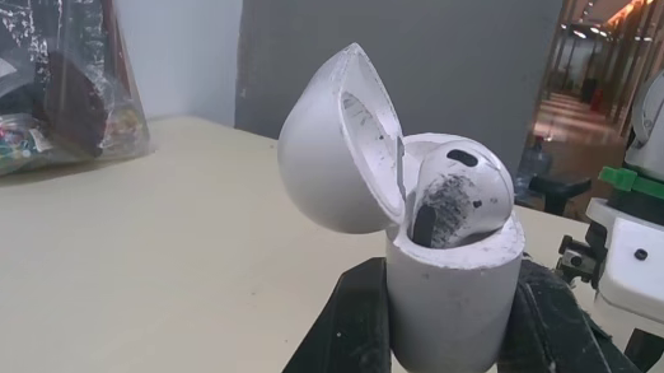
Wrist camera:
true width of the earbud at pixel (466, 200)	1.4 cm
the lid at pixel (341, 135) longest dimension	2.7 cm
the lid at pixel (341, 135) physical width	1.8 cm
